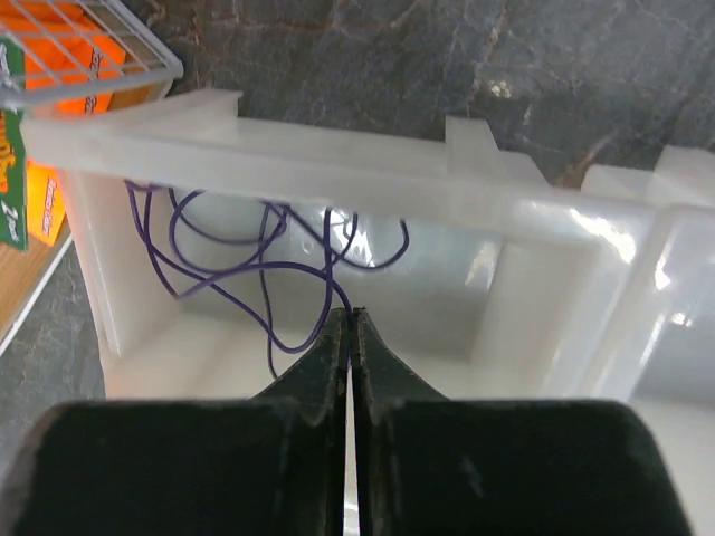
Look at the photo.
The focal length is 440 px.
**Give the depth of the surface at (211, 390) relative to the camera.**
180 millimeters

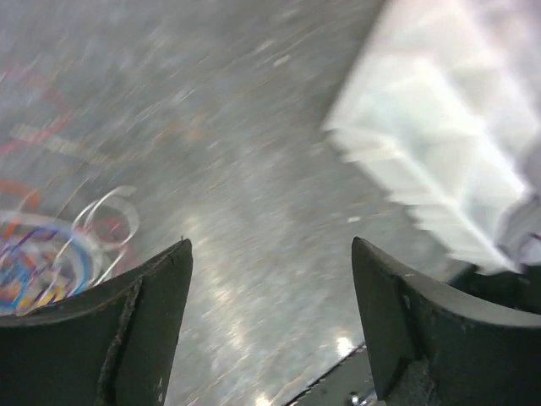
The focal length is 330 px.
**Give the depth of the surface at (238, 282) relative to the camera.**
329 millimeters

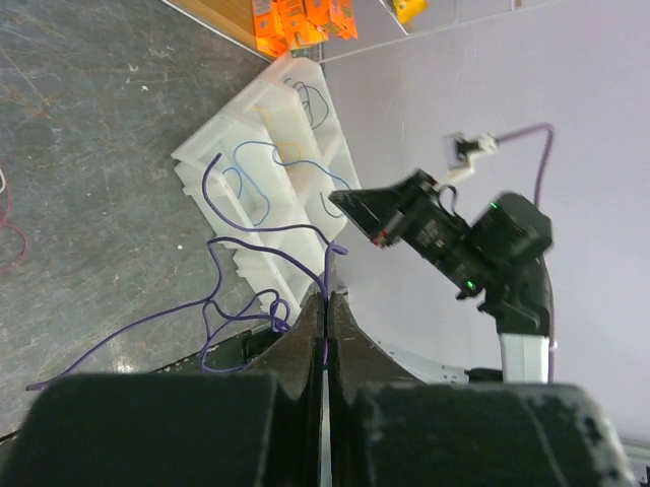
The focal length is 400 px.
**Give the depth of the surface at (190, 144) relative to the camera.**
508 millimeters

